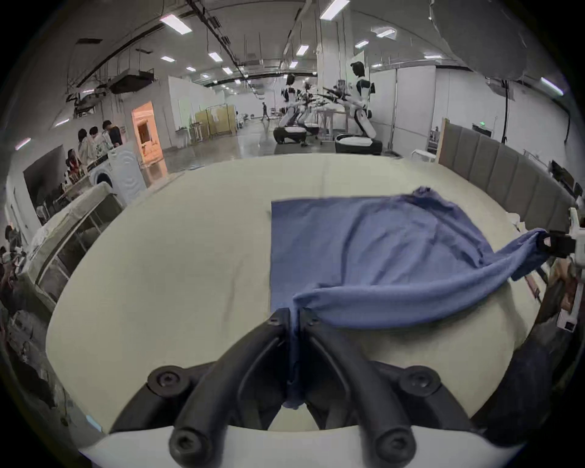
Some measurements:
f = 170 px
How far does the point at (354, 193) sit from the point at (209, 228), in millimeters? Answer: Just about 428 mm.
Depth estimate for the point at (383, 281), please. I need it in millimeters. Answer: The camera is 257 mm from the point at (383, 281).
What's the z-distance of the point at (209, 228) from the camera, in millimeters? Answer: It's 402 mm away.
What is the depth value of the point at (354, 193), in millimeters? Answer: The camera is 508 mm from the point at (354, 193).
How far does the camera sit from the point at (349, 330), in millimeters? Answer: 190 mm.
